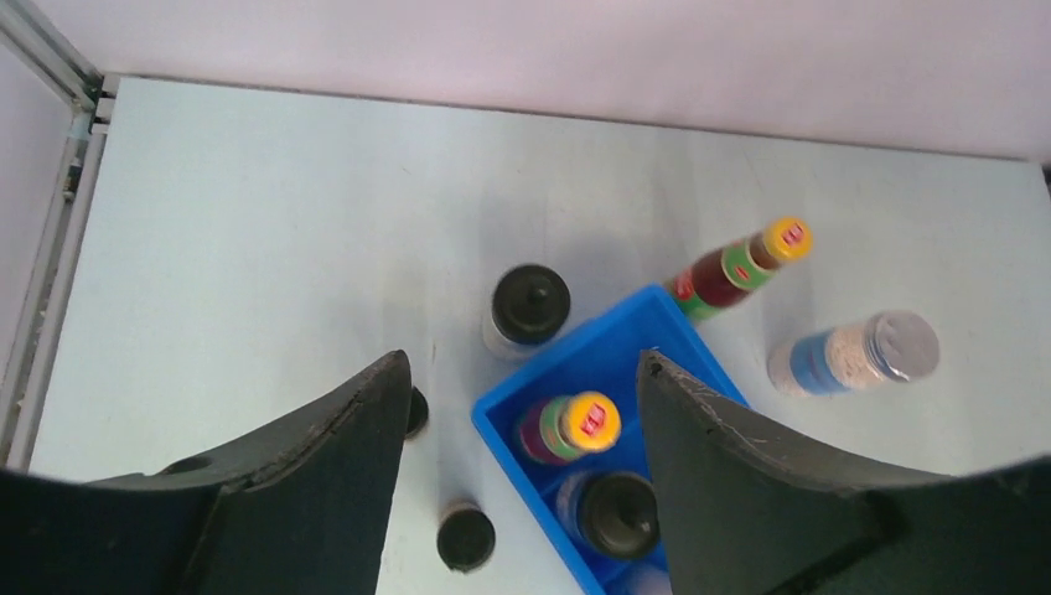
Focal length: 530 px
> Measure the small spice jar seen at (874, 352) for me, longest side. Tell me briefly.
I'd say 0.15 metres.
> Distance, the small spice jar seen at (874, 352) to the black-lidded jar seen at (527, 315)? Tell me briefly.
The distance is about 0.28 metres.
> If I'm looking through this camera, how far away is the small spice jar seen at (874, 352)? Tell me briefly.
Looks like 0.42 metres.
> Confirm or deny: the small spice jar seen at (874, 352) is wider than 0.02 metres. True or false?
true
